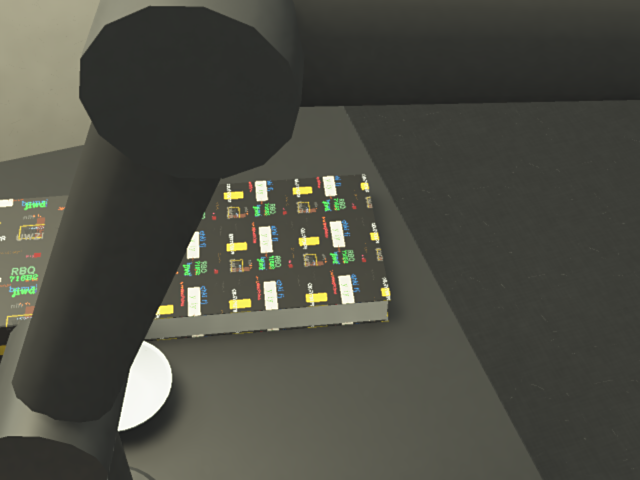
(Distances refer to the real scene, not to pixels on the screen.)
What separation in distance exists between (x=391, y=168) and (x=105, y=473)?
155.5cm

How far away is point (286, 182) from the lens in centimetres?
84.4

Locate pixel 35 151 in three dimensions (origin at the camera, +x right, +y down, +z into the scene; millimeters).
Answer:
(-349, -108, 1122)

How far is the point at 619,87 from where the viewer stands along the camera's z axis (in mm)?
368

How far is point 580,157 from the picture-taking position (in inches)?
79.27

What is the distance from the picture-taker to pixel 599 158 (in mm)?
2011

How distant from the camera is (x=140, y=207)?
0.346 metres

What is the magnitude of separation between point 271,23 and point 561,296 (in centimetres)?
155.4

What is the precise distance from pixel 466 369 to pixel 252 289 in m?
0.187

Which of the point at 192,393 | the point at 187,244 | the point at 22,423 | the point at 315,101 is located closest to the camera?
the point at 315,101

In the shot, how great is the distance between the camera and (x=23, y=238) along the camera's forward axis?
0.766 m

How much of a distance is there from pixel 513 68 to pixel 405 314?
457 millimetres

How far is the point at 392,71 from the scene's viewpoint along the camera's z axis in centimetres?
32.2

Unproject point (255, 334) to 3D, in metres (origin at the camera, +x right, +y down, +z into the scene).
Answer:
(-0.054, 0.079, 0.764)

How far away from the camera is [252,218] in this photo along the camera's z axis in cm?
81.3

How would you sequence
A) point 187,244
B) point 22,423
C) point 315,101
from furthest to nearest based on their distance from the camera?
point 22,423
point 187,244
point 315,101

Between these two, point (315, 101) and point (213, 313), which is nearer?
point (315, 101)

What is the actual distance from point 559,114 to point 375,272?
1.466 meters

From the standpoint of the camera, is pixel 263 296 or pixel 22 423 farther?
pixel 263 296

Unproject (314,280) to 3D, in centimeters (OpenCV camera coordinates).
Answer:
(-0.5, 3.4, 76.6)

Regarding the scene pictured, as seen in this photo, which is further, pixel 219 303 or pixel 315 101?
pixel 219 303

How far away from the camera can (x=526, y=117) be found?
6.901 feet

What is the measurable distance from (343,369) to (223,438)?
0.112 m
